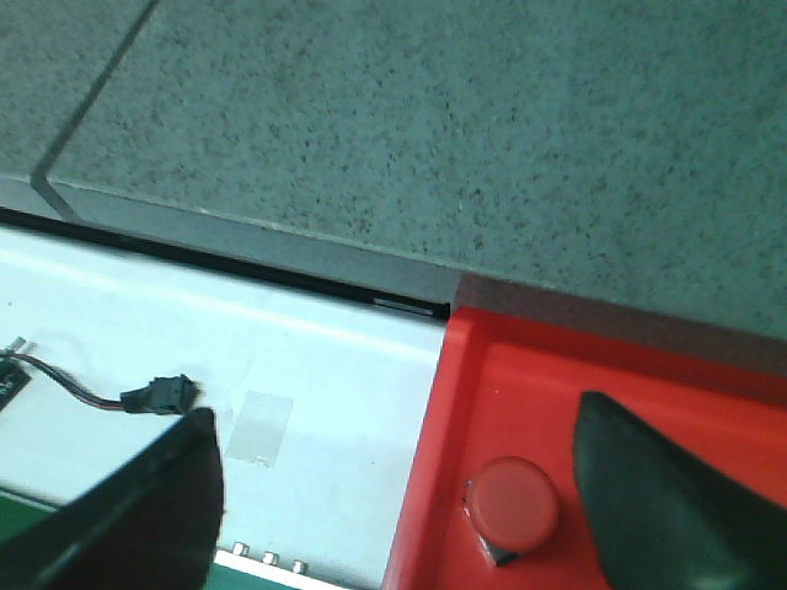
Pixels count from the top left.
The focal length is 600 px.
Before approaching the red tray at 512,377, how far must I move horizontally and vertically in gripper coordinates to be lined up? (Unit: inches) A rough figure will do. right by 3 inches and down by 4 inches
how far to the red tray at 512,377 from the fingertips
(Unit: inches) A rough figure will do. 10 inches
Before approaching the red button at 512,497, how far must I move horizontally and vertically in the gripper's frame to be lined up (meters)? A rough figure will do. right by 0.05 meters and down by 0.10 meters
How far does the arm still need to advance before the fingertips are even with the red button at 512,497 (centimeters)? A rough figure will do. 11 centimeters
